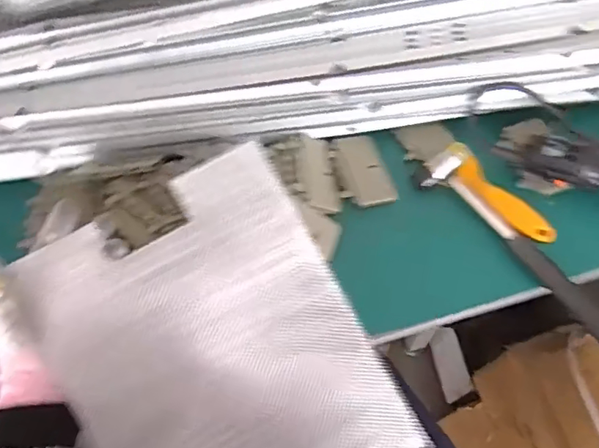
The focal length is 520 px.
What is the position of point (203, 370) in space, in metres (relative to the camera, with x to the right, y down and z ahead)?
(-0.087, 0.132, 0.462)

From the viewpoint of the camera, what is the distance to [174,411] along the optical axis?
0.45m

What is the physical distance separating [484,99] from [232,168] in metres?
0.27

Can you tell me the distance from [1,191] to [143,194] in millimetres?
193

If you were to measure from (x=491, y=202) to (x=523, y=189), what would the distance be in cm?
4.5

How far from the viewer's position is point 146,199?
510 mm

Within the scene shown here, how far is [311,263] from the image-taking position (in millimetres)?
483

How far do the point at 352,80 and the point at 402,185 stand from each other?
0.12 meters

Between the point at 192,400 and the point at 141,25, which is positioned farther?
the point at 141,25

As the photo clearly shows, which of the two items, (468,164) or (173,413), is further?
(468,164)

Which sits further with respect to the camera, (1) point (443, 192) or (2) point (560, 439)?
(2) point (560, 439)

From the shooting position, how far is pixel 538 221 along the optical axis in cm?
52.6

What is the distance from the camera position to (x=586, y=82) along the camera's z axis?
0.55 m

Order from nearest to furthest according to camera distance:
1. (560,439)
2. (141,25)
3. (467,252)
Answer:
(467,252) < (141,25) < (560,439)

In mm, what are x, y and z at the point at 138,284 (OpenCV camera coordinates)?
(-143, 54, 456)

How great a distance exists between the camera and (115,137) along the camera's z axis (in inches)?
21.33

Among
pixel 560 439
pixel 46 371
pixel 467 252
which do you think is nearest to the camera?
pixel 46 371

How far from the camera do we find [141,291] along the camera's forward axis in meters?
0.46

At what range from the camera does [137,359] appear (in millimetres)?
449

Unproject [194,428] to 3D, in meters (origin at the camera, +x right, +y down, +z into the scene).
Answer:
(-0.093, 0.181, 0.451)

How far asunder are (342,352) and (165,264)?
18.1 cm

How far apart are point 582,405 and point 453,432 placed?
1.088 ft

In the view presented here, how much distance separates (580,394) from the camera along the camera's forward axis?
61.9 centimetres
